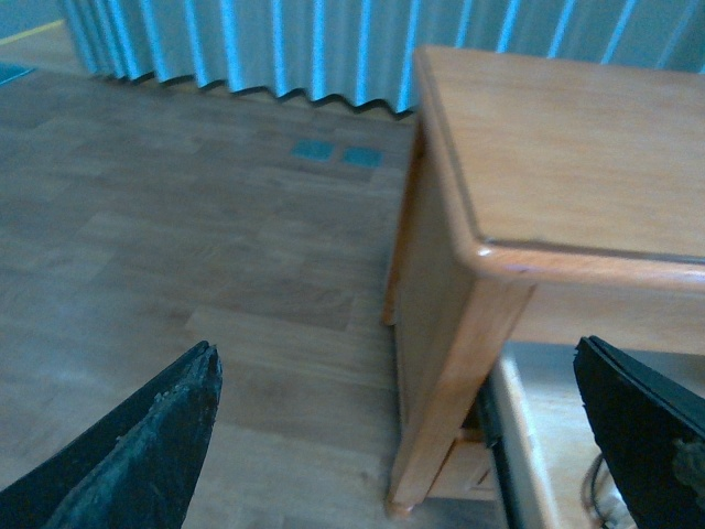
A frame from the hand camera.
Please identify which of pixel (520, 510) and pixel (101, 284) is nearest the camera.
Pixel (520, 510).
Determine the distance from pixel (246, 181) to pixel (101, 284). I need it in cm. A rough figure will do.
54 cm.
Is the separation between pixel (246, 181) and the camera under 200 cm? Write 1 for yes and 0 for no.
1
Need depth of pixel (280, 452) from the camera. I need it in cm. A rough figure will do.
70 cm.
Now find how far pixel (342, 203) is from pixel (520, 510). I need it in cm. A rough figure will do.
106 cm.
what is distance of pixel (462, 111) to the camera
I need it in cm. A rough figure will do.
43 cm.
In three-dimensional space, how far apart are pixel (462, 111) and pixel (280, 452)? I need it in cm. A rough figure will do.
57 cm.
